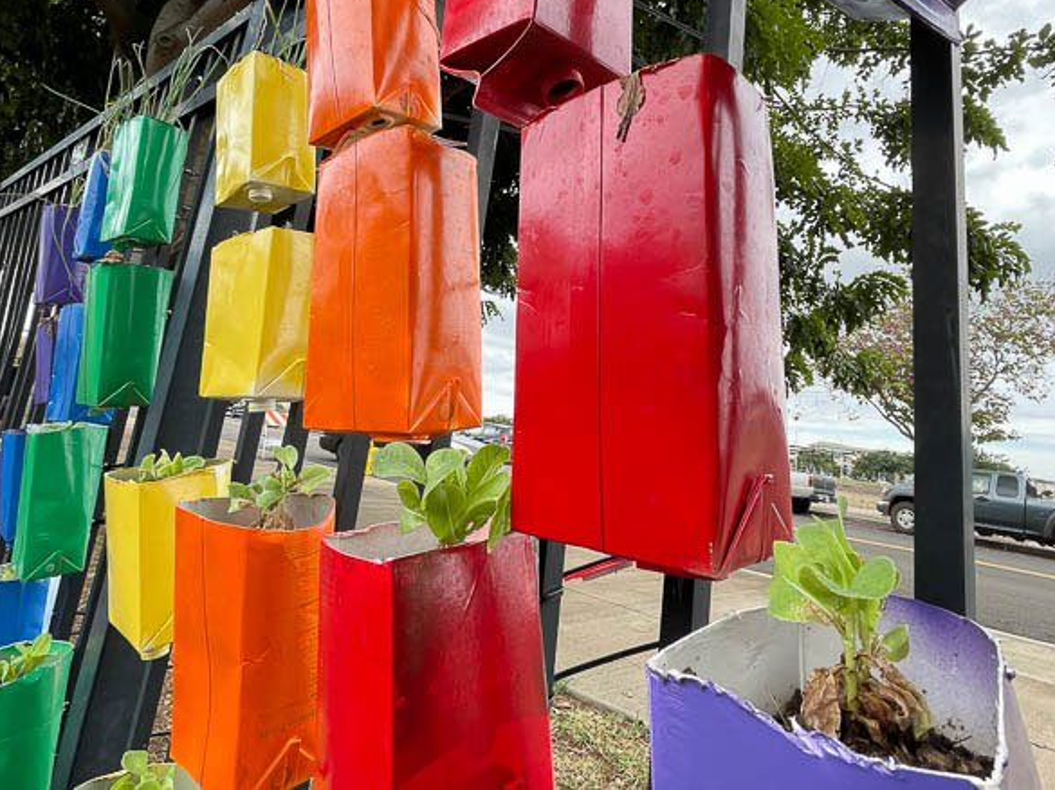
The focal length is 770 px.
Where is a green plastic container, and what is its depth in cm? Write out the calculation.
Position in the image: (58, 498)
Edges: (42, 578), (74, 422)
Size in pixels = sqrt((74 - 42)**2 + (578 - 422)**2) = 159 px
Real size ~ 19.3 cm
Depth = focal length * real size / size in pixels = 770 * 19.3 / 159 = 93.5 cm
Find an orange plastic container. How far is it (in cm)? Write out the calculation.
Position in the image: (395, 289)
Edges: (388, 437), (399, 127)
Size in pixels = sqrt((399 - 388)**2 + (437 - 127)**2) = 310 px
Real size ~ 19.8 cm
Depth = focal length * real size / size in pixels = 770 * 19.8 / 310 = 49.2 cm
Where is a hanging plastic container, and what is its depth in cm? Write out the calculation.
Position in the image: (653, 327)
Edges: (653, 67), (657, 569)
Size in pixels = sqrt((657 - 653)**2 + (569 - 67)**2) = 502 px
Real size ~ 22.3 cm
Depth = focal length * real size / size in pixels = 770 * 22.3 / 502 = 34.2 cm
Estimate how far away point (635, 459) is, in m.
0.34
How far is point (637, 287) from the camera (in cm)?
34.2
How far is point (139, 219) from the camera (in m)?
0.90
